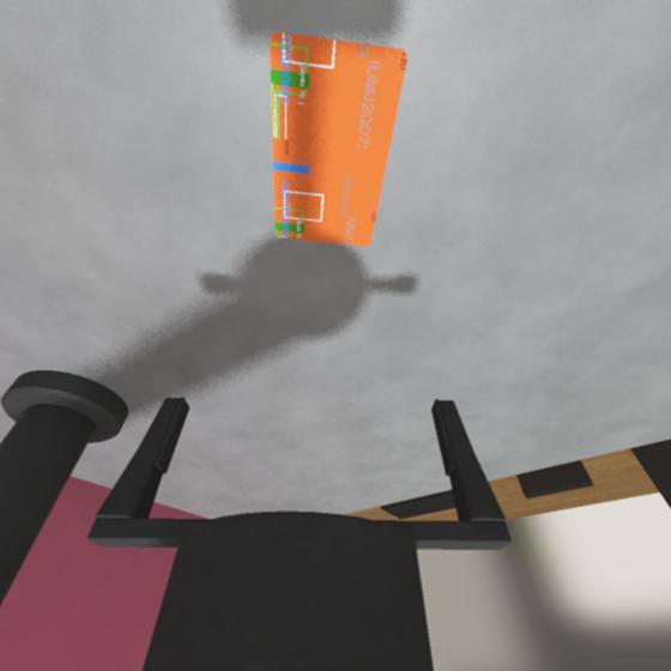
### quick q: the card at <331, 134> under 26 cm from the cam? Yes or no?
Yes.

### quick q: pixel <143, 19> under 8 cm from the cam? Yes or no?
No.

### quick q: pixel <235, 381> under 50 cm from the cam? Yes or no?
Yes.

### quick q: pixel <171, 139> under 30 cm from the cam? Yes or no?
Yes.

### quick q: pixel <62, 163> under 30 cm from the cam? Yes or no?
Yes.

